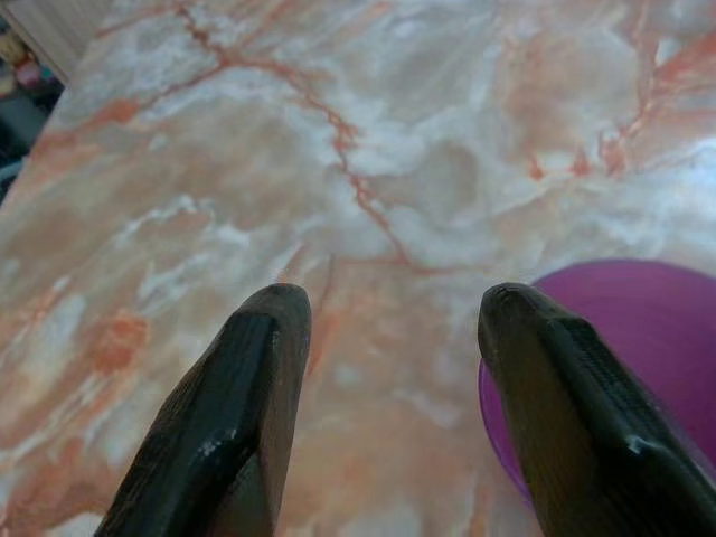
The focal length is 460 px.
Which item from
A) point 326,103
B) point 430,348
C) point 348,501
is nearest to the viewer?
point 348,501

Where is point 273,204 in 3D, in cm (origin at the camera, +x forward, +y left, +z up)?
(30.9, 6.1, 4.4)

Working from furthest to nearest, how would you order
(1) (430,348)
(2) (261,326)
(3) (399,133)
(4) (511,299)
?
(3) (399,133), (1) (430,348), (4) (511,299), (2) (261,326)

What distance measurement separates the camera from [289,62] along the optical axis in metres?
0.422

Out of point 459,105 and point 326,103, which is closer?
point 459,105

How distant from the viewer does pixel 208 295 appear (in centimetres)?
27.5

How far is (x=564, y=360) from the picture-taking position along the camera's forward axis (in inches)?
2.66

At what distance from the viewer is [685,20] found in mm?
308

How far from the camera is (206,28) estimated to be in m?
0.519

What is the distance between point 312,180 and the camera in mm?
313

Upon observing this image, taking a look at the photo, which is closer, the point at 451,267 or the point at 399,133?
the point at 451,267

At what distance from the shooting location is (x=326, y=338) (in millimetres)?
237

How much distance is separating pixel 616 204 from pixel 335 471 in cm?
19.4

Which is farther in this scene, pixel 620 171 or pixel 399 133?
pixel 399 133

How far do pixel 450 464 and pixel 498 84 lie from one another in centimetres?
25.7

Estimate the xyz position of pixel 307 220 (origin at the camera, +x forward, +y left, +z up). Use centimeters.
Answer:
(29.1, 3.6, 3.0)

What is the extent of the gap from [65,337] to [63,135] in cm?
27.1

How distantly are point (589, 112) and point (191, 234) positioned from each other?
27.1 centimetres

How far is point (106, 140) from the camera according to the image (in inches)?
16.79

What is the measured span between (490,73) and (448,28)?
0.082 metres

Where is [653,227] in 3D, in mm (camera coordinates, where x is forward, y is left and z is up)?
(225, -144, 20)

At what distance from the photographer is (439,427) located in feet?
0.644

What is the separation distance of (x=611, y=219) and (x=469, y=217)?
0.237 ft
